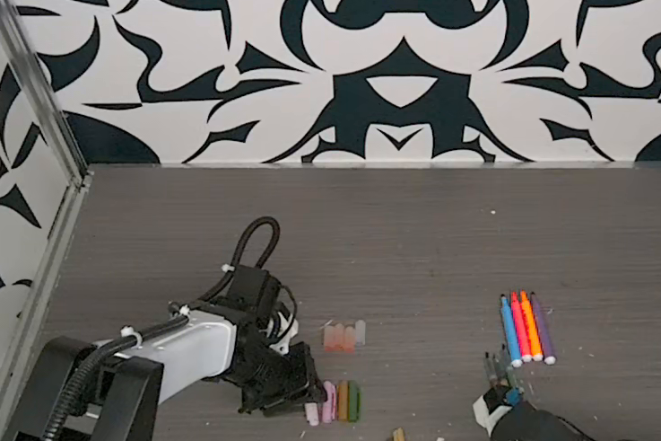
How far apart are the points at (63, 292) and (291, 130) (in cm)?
46.7
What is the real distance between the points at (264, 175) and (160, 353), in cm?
73.4
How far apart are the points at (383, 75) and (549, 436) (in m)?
0.694
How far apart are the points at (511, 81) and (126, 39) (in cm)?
62.8
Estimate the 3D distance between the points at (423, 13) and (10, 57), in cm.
64.6
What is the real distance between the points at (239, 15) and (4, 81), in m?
0.378
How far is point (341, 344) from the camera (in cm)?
99.4
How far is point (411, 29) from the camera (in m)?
1.065
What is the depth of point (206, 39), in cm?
107.6
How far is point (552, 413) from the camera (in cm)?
63.3
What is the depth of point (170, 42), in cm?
108.4
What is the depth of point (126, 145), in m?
1.226
